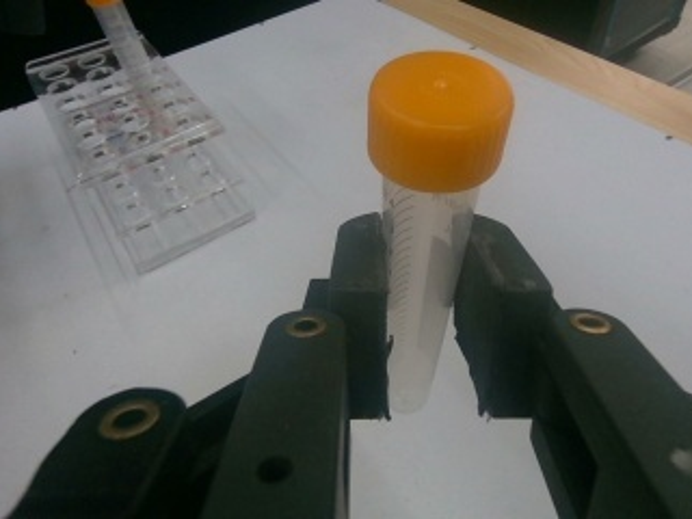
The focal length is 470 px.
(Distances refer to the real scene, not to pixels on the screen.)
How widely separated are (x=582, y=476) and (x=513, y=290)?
2.8 centimetres

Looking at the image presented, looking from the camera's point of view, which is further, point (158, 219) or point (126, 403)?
point (158, 219)

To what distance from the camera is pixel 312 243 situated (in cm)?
29.8

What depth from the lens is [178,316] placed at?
0.273m

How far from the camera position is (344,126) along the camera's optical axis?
14.80 inches

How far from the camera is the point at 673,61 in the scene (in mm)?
1633

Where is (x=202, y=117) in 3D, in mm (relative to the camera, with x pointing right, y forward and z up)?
(-81, 274, 80)

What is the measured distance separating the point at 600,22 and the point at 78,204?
151.6 centimetres

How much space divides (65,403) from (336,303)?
0.229 metres

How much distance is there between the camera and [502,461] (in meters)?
0.198

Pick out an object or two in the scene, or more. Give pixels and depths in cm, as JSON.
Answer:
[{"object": "well plate", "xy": [139, 163], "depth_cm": 25.4}, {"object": "orange cap", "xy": [440, 126], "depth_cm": 5.4}]

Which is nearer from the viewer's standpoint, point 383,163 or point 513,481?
point 383,163

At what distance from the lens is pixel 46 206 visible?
1.151 feet

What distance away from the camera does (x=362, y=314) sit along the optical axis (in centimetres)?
7.4

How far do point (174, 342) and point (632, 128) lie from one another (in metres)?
0.347

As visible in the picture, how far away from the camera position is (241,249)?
301 mm

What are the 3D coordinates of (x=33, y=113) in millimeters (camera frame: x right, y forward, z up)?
(-274, 438, 129)

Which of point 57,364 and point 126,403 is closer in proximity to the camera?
point 126,403
